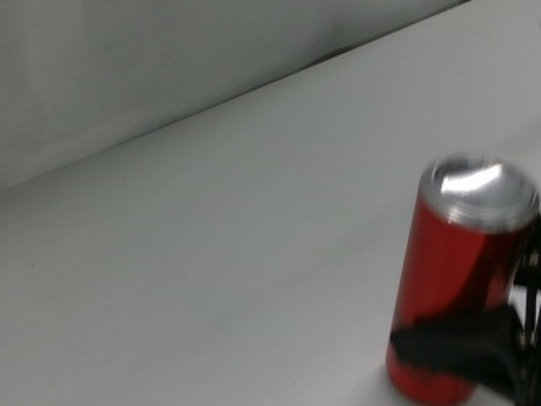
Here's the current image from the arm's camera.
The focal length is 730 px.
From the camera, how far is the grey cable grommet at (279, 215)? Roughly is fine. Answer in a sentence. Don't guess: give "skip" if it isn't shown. skip
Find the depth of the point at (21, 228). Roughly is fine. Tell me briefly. About 52 centimeters.
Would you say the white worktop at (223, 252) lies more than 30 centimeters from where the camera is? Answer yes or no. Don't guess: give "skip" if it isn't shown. yes
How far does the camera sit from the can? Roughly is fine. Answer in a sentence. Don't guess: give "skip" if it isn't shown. It's roughly 34 centimeters from the lens.
